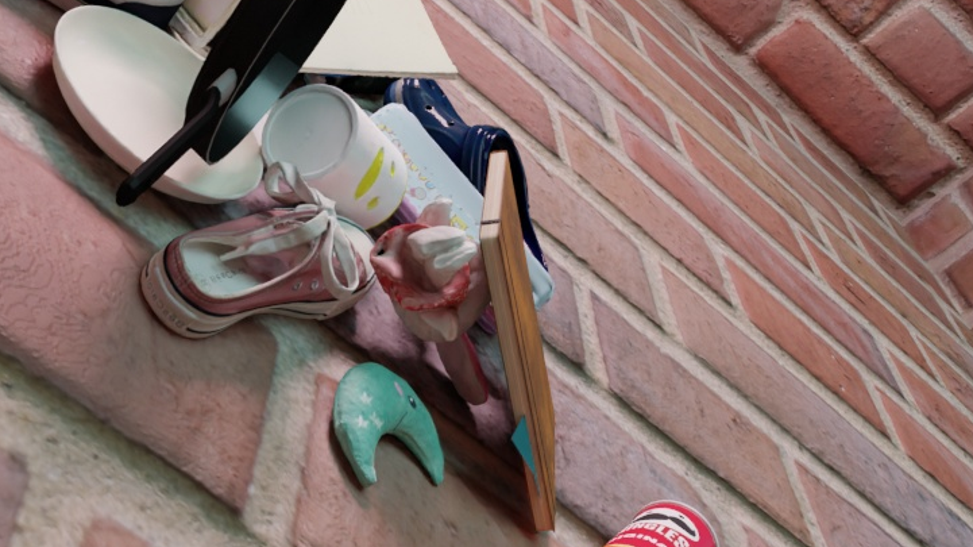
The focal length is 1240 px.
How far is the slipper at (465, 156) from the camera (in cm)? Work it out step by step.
Edge pixels: (384, 91), (545, 258)
Physical size across the view ≈ 22.3 cm
Size in the image = sqrt((545 - 384)^2 + (258 - 91)^2) = 232 px
Depth = focal length * physical size / size in the image = 1240 * 22.3 / 232 = 119.2 cm
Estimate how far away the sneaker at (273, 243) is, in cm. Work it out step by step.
Edge pixels: (168, 328), (333, 202)
Physical size across the view ≈ 14.1 cm
Size in the image = sqrt((333 - 168)^2 + (328 - 202)^2) = 208 px
Depth = focal length * physical size / size in the image = 1240 * 14.1 / 208 = 84.1 cm
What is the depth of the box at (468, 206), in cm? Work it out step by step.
Edge pixels: (371, 114), (540, 308)
Physical size across the view ≈ 21.8 cm
Size in the image = sqrt((540 - 371)^2 + (308 - 114)^2) = 257 px
Depth = focal length * physical size / size in the image = 1240 * 21.8 / 257 = 105.2 cm
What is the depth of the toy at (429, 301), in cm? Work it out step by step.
Edge pixels: (384, 232), (488, 397)
Physical size across the view ≈ 14.1 cm
Size in the image = sqrt((488 - 384)^2 + (397 - 232)^2) = 195 px
Depth = focal length * physical size / size in the image = 1240 * 14.1 / 195 = 89.7 cm
